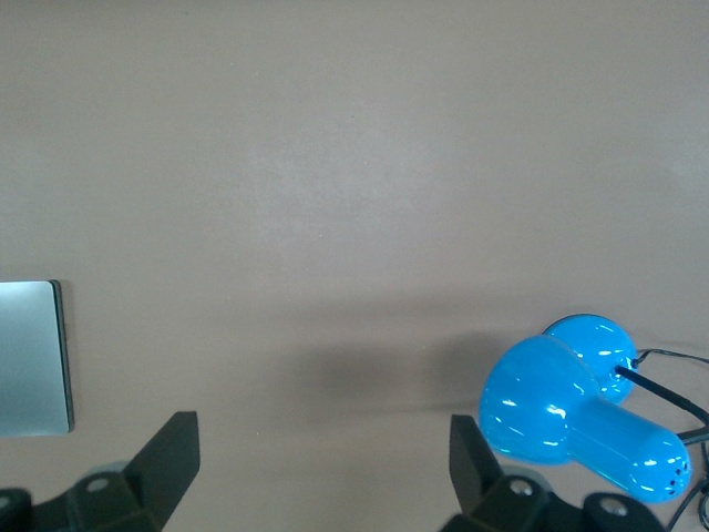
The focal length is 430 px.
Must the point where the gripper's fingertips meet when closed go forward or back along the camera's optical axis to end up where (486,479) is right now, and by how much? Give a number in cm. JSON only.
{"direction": "back", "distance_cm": 5.1}

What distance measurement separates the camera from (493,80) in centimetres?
54.6

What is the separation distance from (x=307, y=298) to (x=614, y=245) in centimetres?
41.3

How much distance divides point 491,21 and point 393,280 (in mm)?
353

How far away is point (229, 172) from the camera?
0.557 metres

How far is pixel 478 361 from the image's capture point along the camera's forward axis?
0.578 meters

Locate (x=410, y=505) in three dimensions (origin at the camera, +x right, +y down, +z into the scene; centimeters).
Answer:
(7.4, 33.2, 59.4)

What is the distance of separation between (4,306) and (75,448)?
214mm

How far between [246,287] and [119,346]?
19.3 cm

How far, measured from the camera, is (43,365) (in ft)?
1.861

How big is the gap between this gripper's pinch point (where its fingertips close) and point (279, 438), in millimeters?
467

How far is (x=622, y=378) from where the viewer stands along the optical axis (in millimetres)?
560

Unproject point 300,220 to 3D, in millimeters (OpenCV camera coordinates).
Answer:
(-74, -62, 562)

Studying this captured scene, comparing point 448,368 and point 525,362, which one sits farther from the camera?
point 448,368

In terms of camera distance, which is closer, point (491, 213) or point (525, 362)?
point (525, 362)

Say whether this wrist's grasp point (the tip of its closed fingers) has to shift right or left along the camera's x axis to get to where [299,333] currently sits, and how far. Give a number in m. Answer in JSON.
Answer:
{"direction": "left", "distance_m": 0.066}

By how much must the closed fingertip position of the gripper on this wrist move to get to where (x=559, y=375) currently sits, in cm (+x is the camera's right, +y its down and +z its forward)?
(17.6, 2.8, 18.3)

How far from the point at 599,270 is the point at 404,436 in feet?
1.127

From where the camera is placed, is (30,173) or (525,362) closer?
(525,362)

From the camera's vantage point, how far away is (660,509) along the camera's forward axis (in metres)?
0.595

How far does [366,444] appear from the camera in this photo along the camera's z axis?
0.587 m

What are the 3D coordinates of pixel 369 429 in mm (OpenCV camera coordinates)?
(17, 221, 585)

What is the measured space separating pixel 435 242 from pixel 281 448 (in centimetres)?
35.1

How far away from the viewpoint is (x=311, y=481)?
0.592 metres

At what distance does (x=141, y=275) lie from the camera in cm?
56.8
